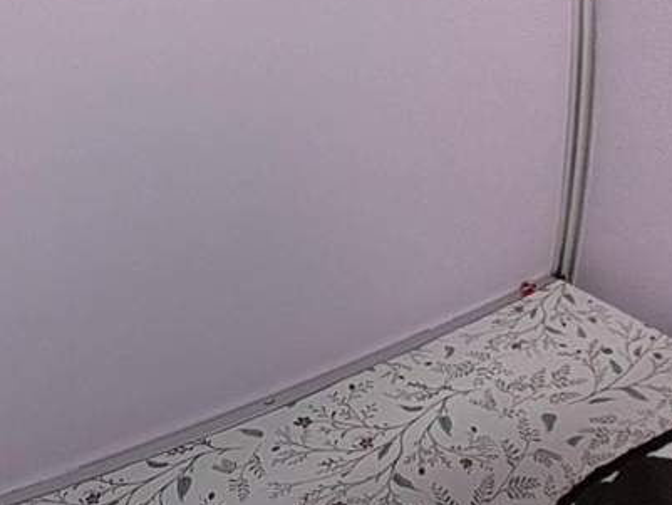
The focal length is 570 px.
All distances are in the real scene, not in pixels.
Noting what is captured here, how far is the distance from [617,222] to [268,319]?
1.833 ft

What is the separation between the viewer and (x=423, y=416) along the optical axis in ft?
1.982

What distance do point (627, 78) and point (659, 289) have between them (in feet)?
1.017

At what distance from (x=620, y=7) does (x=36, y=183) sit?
0.769m

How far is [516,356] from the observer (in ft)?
2.281

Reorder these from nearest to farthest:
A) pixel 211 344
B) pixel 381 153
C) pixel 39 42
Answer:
pixel 39 42, pixel 211 344, pixel 381 153

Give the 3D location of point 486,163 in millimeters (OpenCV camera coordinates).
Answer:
(200, -118, 737)

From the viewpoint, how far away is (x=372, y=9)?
0.563m

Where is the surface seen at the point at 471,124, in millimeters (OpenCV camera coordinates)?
(172, -160, 698)

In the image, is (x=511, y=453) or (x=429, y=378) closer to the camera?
(x=511, y=453)

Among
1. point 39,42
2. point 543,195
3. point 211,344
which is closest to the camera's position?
point 39,42

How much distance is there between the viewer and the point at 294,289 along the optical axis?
2.061 ft

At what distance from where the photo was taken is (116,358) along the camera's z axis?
0.533 m

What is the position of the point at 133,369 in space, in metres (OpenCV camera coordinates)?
(-0.206, 0.119, 0.548)

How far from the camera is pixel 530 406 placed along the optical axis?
1.991ft

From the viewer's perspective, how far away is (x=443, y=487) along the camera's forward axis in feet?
1.680

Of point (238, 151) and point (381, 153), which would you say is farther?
point (381, 153)

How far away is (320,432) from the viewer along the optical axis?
0.585m

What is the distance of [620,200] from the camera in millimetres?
800

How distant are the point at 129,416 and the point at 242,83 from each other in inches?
14.30

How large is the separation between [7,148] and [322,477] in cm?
41.8

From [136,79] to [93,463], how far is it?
0.394 m

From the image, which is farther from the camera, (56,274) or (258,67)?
(258,67)
